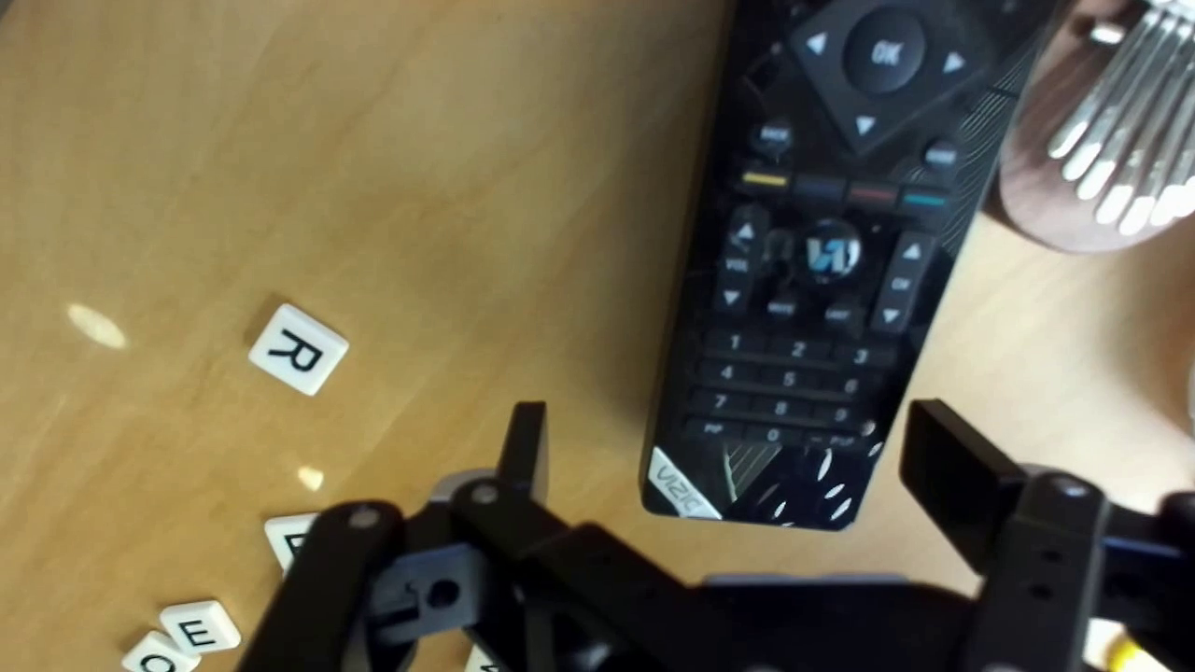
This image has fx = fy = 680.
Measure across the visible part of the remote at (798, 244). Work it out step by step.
Actual size ≈ 5.0 cm
Edges: (691, 222), (948, 275)
Size in pixels = sqrt((948 - 691)^2 + (275 - 222)^2) = 262 px
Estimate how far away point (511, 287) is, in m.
0.168
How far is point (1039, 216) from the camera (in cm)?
14.4
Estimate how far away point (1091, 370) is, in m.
0.181
